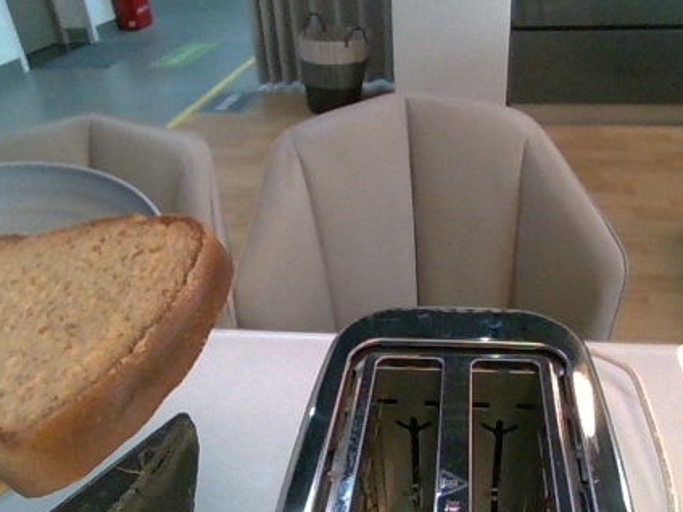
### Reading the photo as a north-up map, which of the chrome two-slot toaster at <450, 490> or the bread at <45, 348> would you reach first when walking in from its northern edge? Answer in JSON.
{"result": "the bread"}

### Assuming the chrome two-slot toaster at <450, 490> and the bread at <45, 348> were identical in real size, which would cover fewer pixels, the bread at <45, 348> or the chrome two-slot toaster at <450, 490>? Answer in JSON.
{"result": "the chrome two-slot toaster"}

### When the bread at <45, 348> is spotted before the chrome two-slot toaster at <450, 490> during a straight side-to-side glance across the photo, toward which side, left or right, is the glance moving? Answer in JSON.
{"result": "right"}

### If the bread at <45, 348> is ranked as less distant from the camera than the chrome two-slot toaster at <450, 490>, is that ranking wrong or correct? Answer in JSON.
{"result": "correct"}

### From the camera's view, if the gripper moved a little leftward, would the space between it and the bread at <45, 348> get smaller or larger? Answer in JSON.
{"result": "smaller"}

